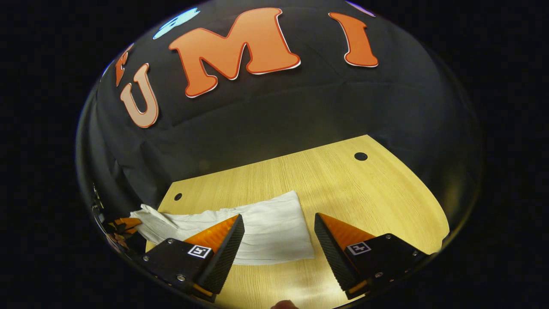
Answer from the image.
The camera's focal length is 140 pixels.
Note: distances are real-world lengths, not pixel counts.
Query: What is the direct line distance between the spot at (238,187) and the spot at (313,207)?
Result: 0.266 meters
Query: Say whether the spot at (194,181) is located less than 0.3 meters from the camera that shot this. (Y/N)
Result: N
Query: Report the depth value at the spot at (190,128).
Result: 0.419 meters
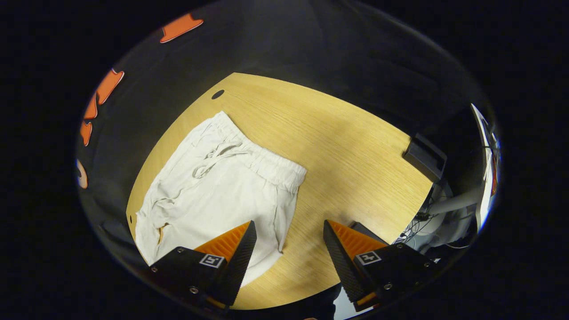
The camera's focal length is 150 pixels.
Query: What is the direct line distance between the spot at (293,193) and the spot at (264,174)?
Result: 0.048 meters
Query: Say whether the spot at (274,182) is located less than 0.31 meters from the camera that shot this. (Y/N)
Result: Y
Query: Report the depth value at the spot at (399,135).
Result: 0.182 meters
